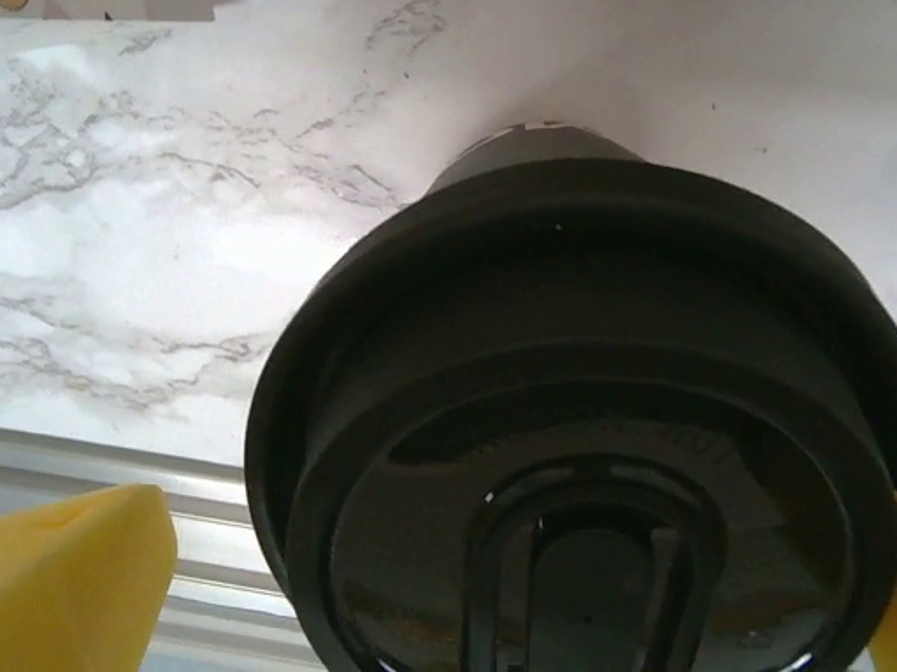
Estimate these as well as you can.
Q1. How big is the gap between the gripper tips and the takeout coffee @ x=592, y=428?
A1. Around 3.0 cm

